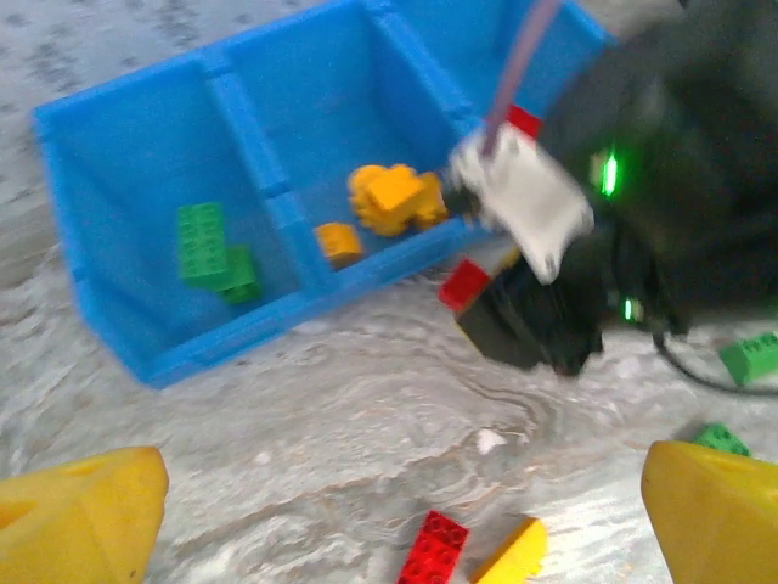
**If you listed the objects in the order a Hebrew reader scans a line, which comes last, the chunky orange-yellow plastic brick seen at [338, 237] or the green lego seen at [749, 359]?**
the chunky orange-yellow plastic brick

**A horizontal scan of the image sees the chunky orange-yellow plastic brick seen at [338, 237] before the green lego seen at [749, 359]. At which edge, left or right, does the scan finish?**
right

